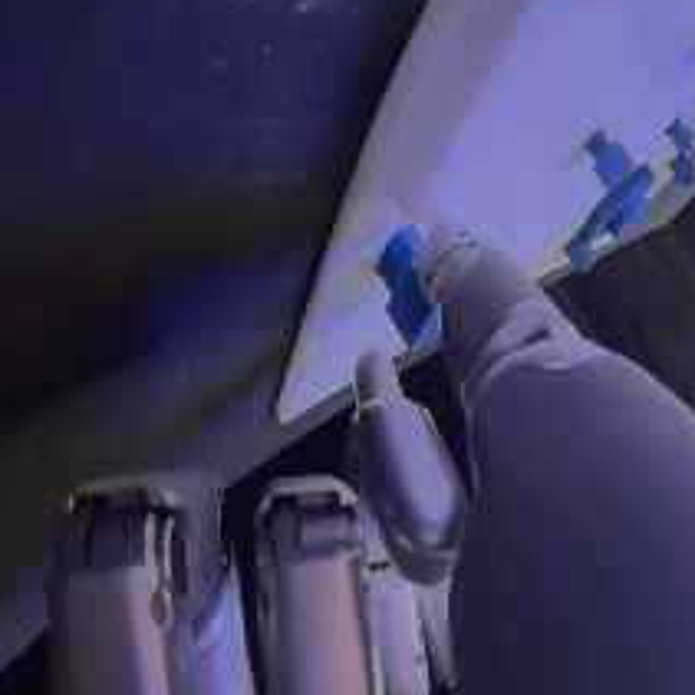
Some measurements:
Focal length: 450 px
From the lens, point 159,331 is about 4.3in away.
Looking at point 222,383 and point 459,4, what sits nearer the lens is point 459,4.
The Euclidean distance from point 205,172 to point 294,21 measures 1.1in.
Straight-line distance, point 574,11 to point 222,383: 5.1in.
